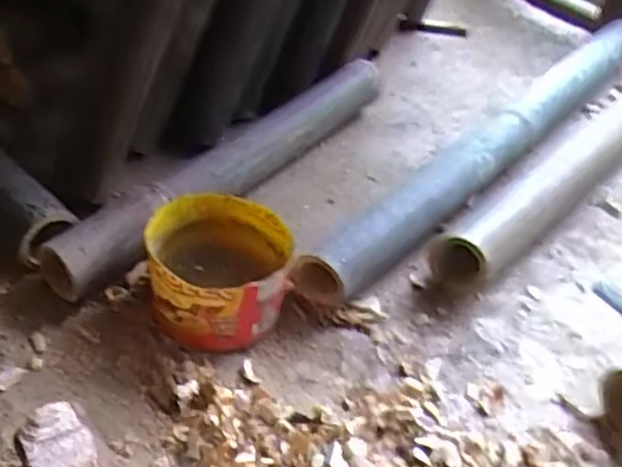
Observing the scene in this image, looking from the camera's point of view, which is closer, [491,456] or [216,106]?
[491,456]

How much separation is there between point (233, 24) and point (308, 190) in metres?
0.237

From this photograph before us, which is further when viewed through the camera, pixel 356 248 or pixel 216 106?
pixel 216 106

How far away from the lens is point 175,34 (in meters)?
1.013

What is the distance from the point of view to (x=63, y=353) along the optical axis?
69.2cm

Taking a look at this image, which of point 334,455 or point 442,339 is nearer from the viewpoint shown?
point 334,455

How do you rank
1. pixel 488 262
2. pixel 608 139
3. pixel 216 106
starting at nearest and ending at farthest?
pixel 488 262
pixel 608 139
pixel 216 106

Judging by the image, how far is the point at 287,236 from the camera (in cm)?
76.0

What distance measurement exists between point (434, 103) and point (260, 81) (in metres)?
0.262

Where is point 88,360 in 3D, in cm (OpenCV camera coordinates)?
(-23.3, 13.3, 68.9)

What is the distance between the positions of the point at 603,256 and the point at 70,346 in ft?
2.120

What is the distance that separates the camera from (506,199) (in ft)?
2.791

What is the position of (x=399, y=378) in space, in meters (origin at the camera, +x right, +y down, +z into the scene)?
(0.091, 0.151, 0.717)

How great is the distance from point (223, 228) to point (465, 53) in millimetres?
573

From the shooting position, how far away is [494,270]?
81.1 cm

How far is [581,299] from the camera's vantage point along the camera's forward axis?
0.833 m

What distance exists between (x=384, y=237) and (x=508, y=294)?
15.9 centimetres

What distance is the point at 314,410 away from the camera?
2.151 feet

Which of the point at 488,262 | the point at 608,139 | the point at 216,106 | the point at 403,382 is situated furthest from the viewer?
the point at 216,106

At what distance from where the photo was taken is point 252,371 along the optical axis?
70.6 centimetres

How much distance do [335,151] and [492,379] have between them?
403mm

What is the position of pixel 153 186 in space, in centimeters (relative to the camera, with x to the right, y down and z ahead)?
(-19.2, -5.7, 82.6)

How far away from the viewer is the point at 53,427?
56.0cm
